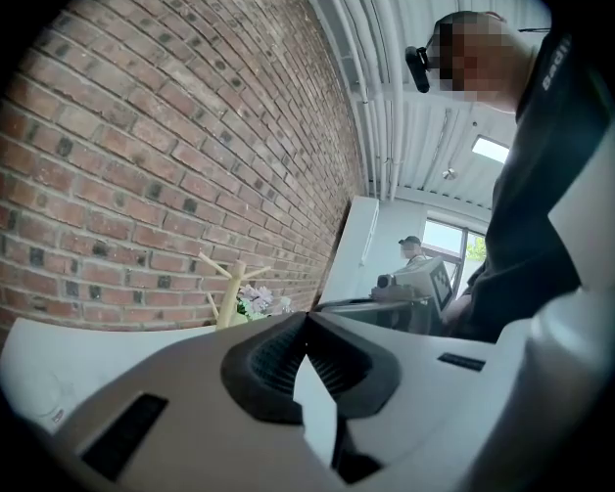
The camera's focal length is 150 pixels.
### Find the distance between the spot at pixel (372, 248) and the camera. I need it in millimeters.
2421 mm

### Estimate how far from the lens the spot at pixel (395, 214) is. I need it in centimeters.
245.0 cm

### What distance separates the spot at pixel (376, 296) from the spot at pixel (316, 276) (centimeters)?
118.4 cm

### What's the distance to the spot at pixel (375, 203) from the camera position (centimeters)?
142.3 cm

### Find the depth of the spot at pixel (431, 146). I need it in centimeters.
137.4 cm

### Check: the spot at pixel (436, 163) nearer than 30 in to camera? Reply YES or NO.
NO

